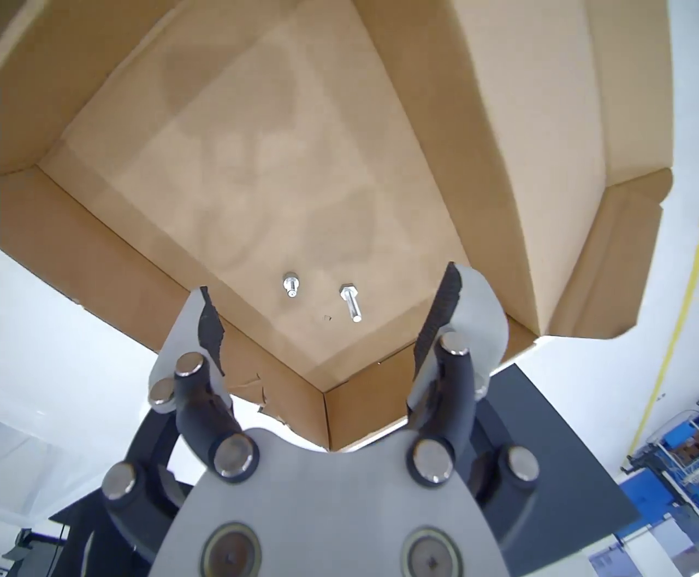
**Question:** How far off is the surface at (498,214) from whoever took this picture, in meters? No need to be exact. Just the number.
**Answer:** 0.16

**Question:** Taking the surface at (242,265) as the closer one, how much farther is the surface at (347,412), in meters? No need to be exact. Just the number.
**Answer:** 0.06

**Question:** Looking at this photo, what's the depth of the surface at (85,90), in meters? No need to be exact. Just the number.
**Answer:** 0.13

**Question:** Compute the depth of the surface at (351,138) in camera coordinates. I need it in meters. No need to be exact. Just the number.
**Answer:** 0.17

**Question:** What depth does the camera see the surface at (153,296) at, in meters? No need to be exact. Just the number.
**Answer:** 0.17

